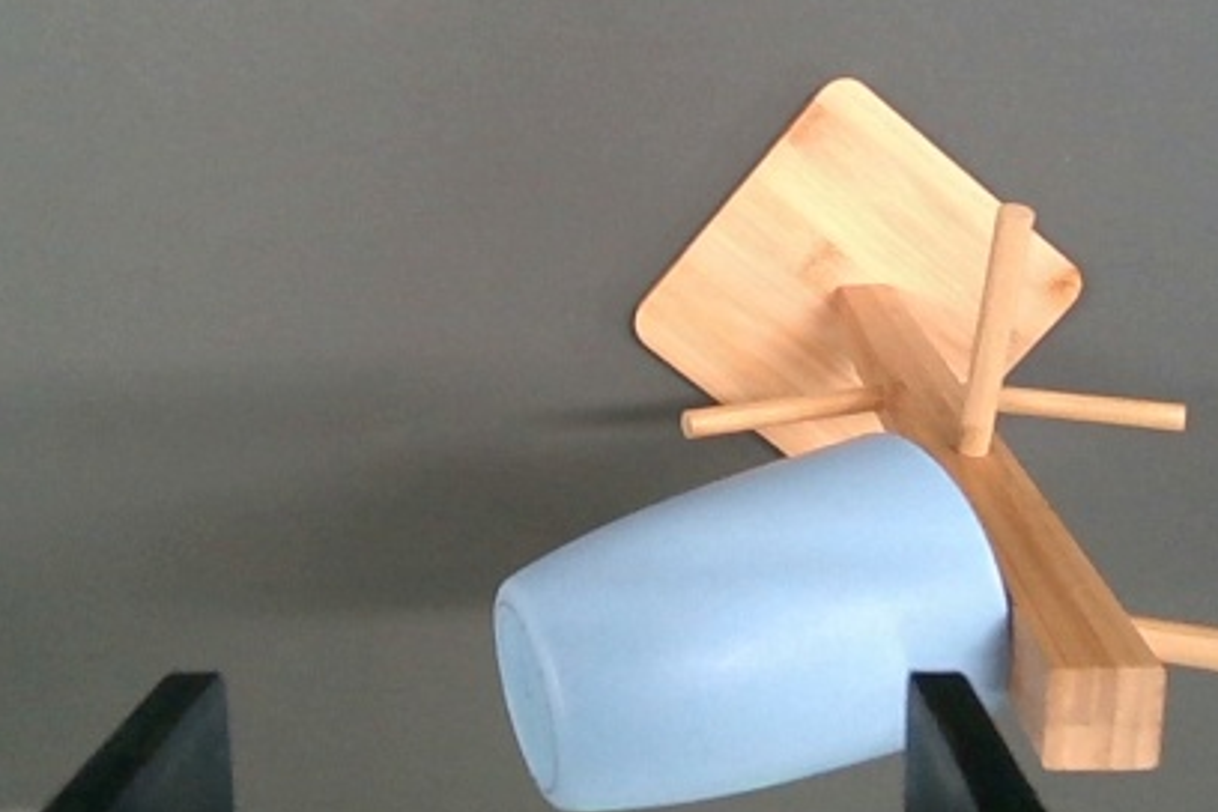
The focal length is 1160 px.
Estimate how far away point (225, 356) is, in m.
0.584
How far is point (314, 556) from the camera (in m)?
0.608
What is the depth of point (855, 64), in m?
0.539
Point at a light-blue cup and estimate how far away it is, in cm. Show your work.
Location: (720, 643)
Endpoints: (512, 714), (988, 555)
Span in the image = sqrt((988 - 512)**2 + (714 - 555)**2) = 502 px
True span ~ 11.4 cm
Distance from the camera = focal length * true span / span in the image = 1160 * 11.4 / 502 = 26.3 cm
